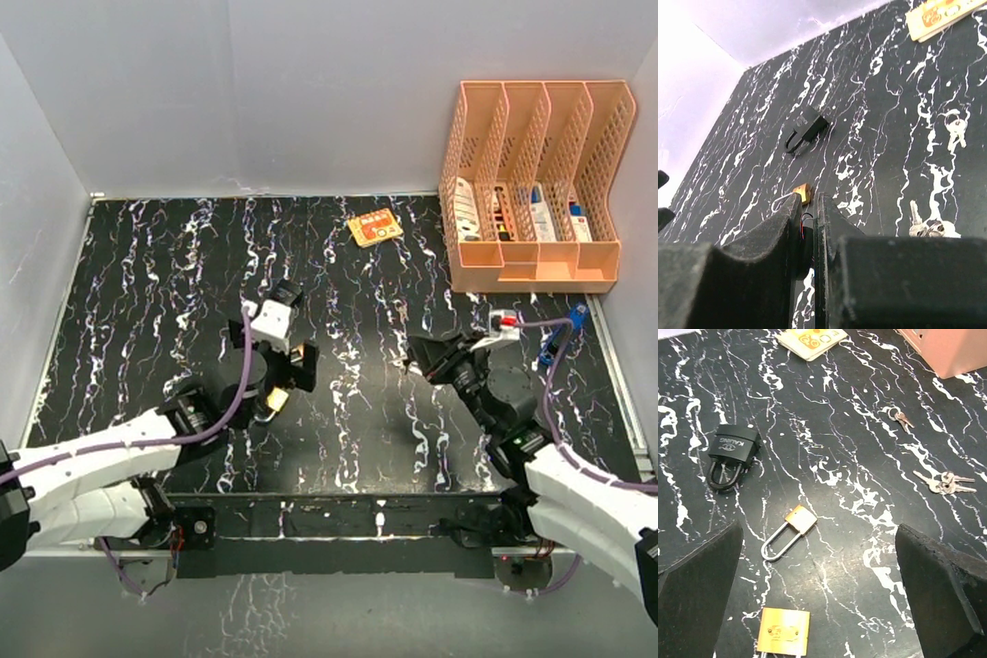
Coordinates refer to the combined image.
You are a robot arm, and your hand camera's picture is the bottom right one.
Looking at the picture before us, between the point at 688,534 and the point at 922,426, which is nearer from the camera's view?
the point at 688,534

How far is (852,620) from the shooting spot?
27.7 centimetres

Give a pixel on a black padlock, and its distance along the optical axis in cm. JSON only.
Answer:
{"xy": [732, 451], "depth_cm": 33.8}

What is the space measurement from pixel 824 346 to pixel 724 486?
0.305 meters

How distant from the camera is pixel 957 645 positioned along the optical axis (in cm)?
8.2

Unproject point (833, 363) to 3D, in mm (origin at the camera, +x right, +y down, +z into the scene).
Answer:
(19, -221, 456)

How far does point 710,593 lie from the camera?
109 mm

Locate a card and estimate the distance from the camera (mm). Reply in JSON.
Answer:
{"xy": [810, 339], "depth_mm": 466}

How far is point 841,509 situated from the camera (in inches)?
13.15

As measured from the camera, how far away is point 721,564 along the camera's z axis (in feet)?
0.395

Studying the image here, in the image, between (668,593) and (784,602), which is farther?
(784,602)

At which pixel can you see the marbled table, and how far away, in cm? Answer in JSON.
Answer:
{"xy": [832, 432], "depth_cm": 38.8}

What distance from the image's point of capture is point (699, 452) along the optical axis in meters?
0.366

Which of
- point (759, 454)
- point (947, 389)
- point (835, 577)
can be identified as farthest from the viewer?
point (947, 389)

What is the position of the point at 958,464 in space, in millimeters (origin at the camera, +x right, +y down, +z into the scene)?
(187, -40, 369)

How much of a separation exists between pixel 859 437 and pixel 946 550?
301mm

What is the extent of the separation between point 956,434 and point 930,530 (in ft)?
0.533

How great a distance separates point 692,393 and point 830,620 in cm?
38.3

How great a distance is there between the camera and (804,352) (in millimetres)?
453

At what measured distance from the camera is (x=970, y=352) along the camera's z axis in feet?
1.360
